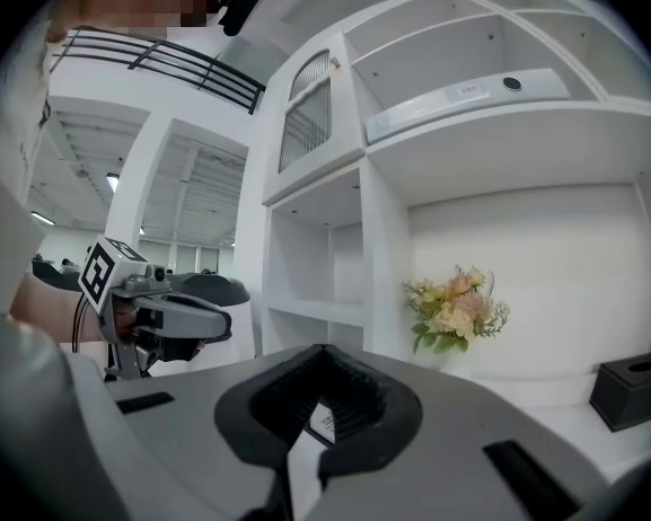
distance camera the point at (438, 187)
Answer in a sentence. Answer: The distance from the camera to the point at (438, 187) is 0.308 meters.
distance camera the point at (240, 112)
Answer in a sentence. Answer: The distance from the camera to the point at (240, 112) is 1.363 meters.
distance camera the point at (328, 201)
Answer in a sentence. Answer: The distance from the camera to the point at (328, 201) is 0.371 meters.
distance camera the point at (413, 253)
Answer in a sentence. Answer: The distance from the camera to the point at (413, 253) is 0.405 meters.
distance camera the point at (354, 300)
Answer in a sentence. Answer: The distance from the camera to the point at (354, 300) is 0.509 meters.
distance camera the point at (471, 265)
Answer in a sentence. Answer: The distance from the camera to the point at (471, 265) is 0.315 meters.
